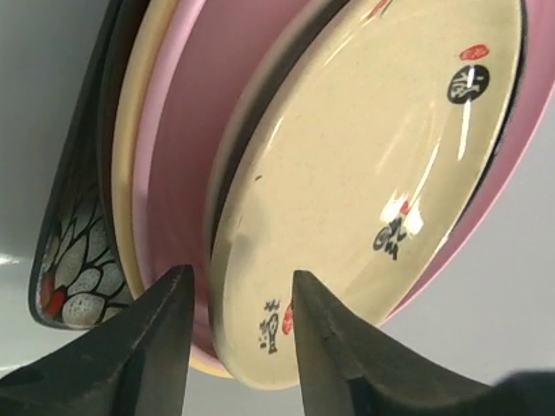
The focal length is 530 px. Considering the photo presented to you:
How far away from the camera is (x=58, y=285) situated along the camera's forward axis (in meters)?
0.155

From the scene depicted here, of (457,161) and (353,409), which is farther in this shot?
(457,161)

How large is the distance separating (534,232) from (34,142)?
272 millimetres

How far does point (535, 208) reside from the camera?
311 mm

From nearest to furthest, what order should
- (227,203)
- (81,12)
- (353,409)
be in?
(353,409)
(227,203)
(81,12)

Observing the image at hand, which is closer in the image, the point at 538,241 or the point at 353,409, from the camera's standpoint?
the point at 353,409

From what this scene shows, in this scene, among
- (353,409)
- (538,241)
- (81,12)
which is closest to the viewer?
(353,409)

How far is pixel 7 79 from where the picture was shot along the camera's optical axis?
0.145m

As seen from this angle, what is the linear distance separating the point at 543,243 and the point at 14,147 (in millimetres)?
280

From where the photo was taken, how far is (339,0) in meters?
0.131

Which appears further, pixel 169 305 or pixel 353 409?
pixel 169 305

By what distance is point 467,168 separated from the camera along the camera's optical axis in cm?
23.1

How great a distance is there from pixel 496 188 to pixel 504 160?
0.044 ft

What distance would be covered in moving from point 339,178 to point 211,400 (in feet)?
0.362

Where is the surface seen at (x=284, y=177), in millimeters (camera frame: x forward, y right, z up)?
(160, 2, 9)

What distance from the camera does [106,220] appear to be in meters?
0.146

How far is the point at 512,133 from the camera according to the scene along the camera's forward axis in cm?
24.5

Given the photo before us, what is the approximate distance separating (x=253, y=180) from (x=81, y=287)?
0.242 ft

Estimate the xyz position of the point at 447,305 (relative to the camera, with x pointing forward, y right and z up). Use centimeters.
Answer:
(33.4, 10.5, -6.1)

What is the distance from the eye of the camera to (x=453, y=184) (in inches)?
9.13

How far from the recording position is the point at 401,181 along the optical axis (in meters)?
0.216

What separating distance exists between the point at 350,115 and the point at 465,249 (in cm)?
19.1

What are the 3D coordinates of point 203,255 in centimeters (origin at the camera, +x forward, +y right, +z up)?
(15.0, -2.1, -1.4)
